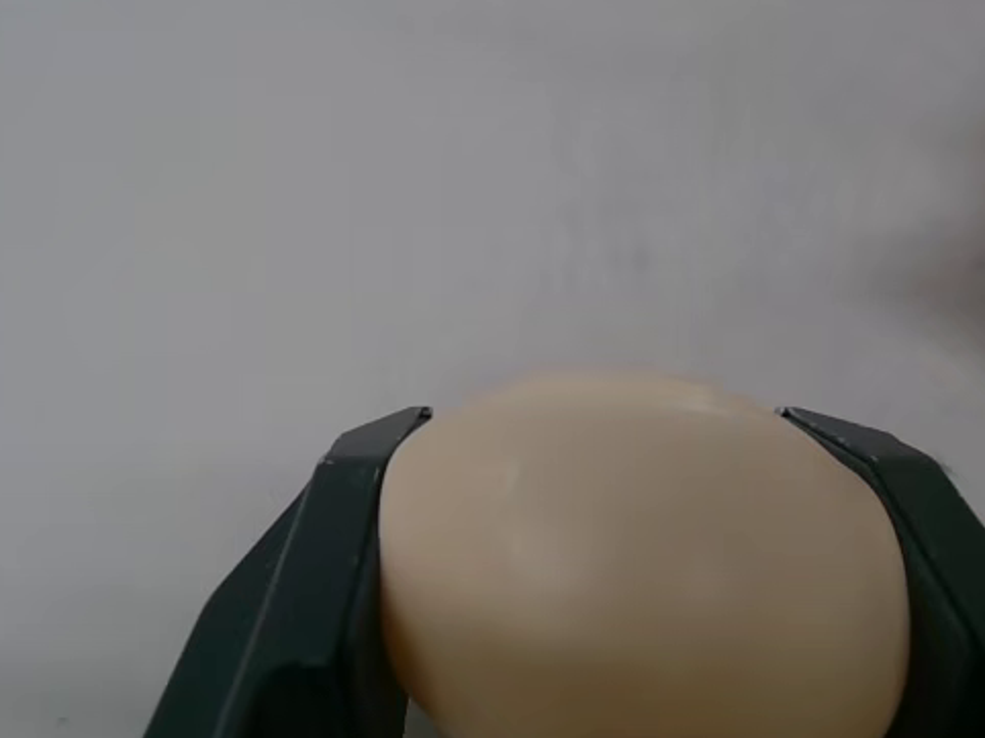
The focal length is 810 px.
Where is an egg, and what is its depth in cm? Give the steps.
Pixel: (646, 604)
Opposite edges: (383, 601), (906, 601)
Apparent size = 906 - 383 = 523 px
True size ≈ 4.3 cm
Distance from the camera = focal length * true size / apparent size = 810 * 4.3 / 523 = 6.7 cm
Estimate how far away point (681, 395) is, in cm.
7.3
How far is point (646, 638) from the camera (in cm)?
6.0
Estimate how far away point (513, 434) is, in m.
0.071
